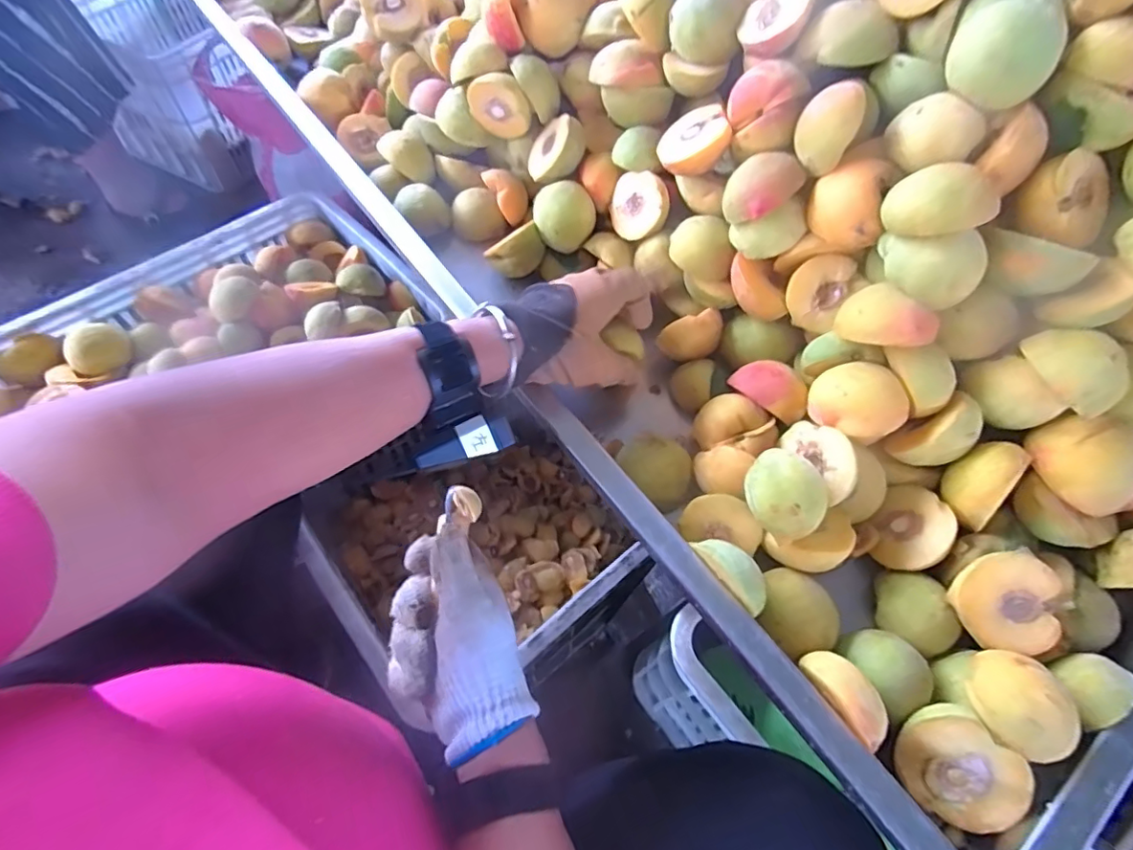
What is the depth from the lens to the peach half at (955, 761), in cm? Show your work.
Edge pixels: (904, 722), (1018, 823)
Real size across the line of sight ≈ 9.2 cm
Size in the image = sqrt((1018 - 904)^2 + (823 - 722)^2) = 152 px
Focal length ≈ 560 px
Distance = focal length * real size / size in the image = 560 * 9.2 / 152 = 33.9 cm
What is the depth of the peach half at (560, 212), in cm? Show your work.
Edge pixels: (564, 179), (564, 254)
Real size across the line of sight ≈ 7.0 cm
Size in the image = 254 - 179 = 75 px
Distance = focal length * real size / size in the image = 560 * 7.0 / 75 = 52.3 cm
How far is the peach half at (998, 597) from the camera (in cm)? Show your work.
Edge pixels: (947, 593), (1062, 593)
Real size across the line of sight ≈ 7.5 cm
Size in the image = 1062 - 947 = 115 px
Distance = focal length * real size / size in the image = 560 * 7.5 / 115 = 36.5 cm
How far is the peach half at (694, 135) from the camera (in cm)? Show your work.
Edge pixels: (659, 140), (731, 140)
Real size across the line of sight ≈ 5.9 cm
Size in the image = 731 - 659 = 72 px
Distance = focal length * real size / size in the image = 560 * 5.9 / 72 = 45.9 cm
